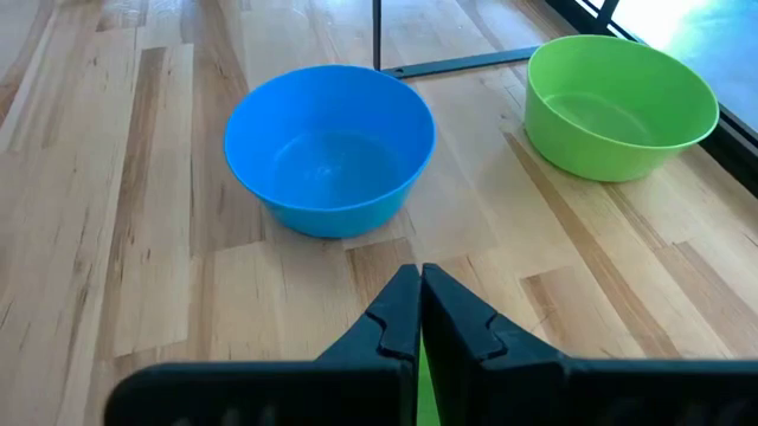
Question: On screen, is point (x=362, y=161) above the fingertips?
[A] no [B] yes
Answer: B

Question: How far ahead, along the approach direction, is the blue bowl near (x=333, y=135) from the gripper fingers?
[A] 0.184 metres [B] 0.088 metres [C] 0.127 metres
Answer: A

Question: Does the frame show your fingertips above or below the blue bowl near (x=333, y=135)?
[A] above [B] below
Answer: B

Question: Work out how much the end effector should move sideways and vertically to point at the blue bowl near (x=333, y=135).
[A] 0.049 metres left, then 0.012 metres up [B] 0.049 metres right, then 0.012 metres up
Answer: A

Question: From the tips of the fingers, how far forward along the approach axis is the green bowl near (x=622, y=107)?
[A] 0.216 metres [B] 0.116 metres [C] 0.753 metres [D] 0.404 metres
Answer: A

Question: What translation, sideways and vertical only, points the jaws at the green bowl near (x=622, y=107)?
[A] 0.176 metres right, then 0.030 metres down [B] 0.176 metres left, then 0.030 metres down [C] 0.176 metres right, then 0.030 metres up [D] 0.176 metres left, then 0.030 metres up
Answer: C

